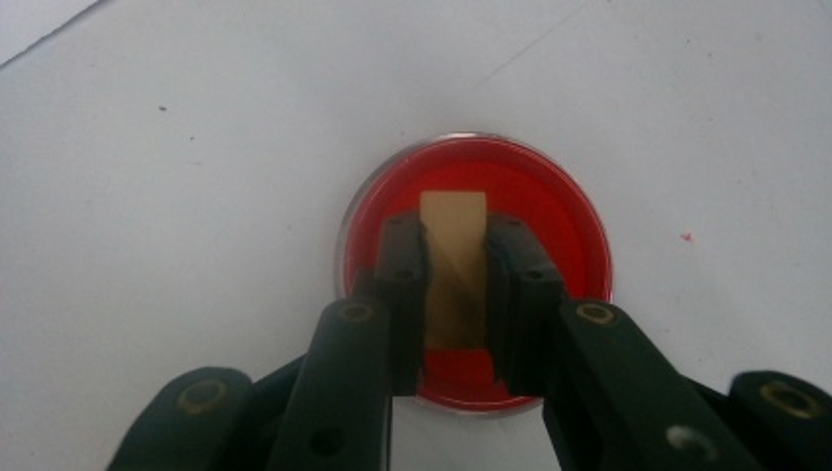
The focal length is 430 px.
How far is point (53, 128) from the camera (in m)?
0.12
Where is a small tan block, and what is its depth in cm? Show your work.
Location: (452, 261)
Endpoints: (453, 191), (453, 352)
Apparent size = 352 − 191 = 161 px
Actual size ≈ 3.7 cm
Distance from the camera = focal length × actual size / apparent size = 430 × 3.7 / 161 = 9.9 cm
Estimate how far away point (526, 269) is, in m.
0.08
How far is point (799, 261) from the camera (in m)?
0.15
